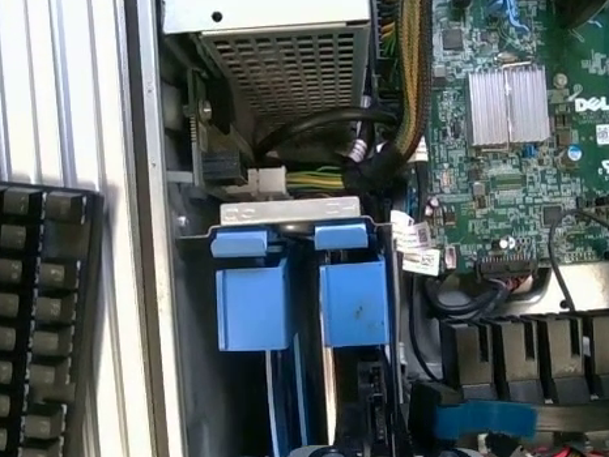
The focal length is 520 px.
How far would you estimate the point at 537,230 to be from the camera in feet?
0.965

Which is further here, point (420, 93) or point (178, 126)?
point (420, 93)

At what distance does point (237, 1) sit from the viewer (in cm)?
16.1

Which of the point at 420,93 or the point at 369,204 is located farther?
the point at 369,204

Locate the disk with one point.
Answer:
(375,426)

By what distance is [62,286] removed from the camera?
30.0 centimetres

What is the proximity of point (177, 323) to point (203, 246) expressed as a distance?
27mm

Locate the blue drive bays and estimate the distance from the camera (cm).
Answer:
[353, 303], 16.2 cm

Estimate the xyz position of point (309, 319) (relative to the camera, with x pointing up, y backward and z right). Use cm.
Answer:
(-3.6, -20.2, 0.2)

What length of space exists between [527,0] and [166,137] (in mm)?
247

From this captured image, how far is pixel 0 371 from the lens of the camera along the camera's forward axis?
29.8cm

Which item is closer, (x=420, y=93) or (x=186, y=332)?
(x=186, y=332)

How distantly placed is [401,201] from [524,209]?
9.3 cm

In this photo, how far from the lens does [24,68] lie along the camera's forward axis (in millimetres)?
346

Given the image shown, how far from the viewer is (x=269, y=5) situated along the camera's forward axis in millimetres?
160

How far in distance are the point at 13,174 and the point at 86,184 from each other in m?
0.047

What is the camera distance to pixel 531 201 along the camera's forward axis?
0.295 meters

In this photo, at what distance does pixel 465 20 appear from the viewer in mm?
304

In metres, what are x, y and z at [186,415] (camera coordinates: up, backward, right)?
(-0.056, -0.153, -0.035)
